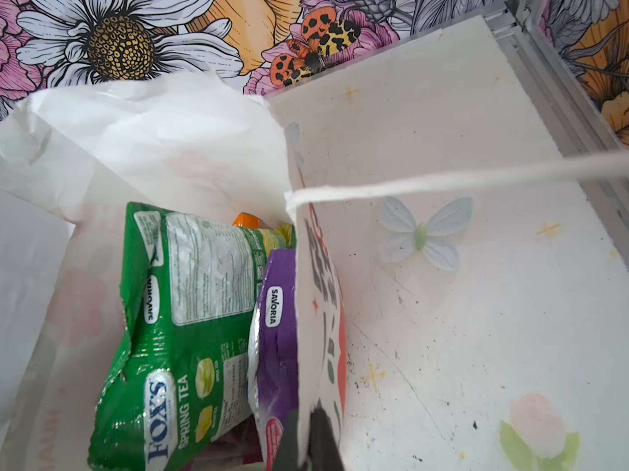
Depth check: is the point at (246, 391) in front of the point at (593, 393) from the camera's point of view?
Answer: Yes.
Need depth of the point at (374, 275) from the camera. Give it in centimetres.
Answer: I'd estimate 34.3 centimetres.
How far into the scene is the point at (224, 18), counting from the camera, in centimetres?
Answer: That's 42.9 centimetres.
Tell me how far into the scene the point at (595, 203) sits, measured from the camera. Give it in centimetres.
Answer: Maybe 31.6 centimetres.
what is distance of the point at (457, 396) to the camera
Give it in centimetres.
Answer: It's 27.7 centimetres away.
